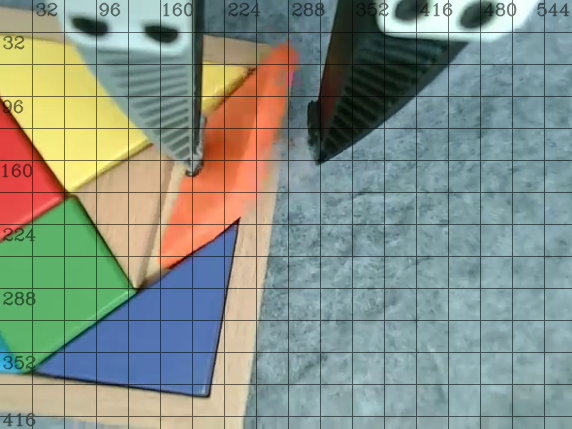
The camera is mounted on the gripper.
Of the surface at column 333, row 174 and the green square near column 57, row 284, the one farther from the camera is the surface at column 333, row 174.
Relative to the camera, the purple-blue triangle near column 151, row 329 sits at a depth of 11.4 centimeters.
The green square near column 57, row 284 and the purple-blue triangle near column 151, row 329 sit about 2.9 centimeters from each other.
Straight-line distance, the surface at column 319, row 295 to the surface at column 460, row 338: 4.5 centimeters.
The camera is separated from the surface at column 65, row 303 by 11.3 centimeters.
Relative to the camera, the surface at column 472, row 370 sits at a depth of 12.3 centimeters.
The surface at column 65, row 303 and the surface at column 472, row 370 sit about 12.0 centimeters from each other.
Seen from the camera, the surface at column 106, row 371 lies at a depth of 11.1 centimeters.
